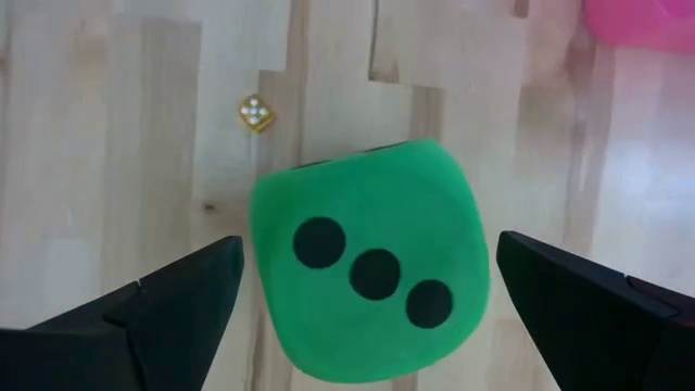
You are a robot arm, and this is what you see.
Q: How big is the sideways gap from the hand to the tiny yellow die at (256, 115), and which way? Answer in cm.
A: Left: 5.7 centimetres.
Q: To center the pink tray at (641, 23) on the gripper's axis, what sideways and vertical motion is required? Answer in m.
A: Right: 0.144 metres; up: 0.074 metres.
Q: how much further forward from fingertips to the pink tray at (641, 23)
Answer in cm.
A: 10.9 centimetres.
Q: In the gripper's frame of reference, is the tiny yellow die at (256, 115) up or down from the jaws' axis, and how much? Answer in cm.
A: Up: 2.9 centimetres.
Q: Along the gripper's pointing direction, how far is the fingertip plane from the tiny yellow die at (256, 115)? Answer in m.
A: 0.090 metres.
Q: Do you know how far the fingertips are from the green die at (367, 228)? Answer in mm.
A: 9 millimetres.
